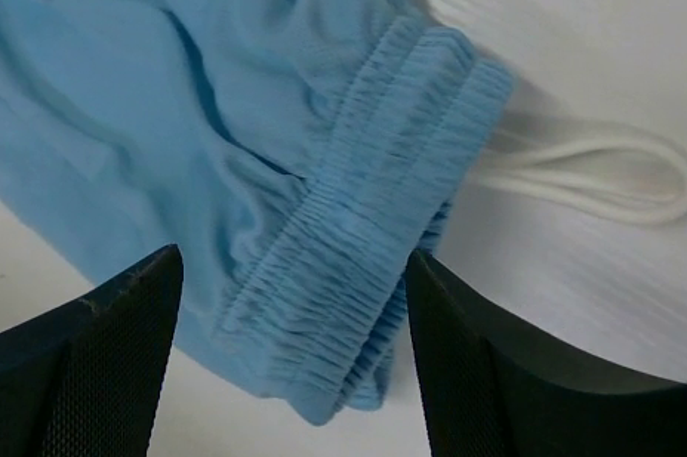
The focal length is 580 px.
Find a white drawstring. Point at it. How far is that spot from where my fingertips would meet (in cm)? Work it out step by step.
Where the fingertips would meet: pixel (292, 259), depth: about 14.9 cm
White drawstring: pixel (566, 173), depth: about 22.4 cm
Ahead = object depth - fingertip depth = 22.4 - 14.9 = 7.5 cm
Right of the fingertips: about 10.3 cm
Down from the fingertips: about -2.3 cm
Distance = sqrt(ahead^2 + right^2 + down^2) = sqrt(7.5^2 + 10.3^2 + (-2.3)^2) = 12.9 cm
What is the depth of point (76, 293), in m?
0.321
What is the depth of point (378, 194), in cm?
18.6
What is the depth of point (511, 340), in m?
0.086
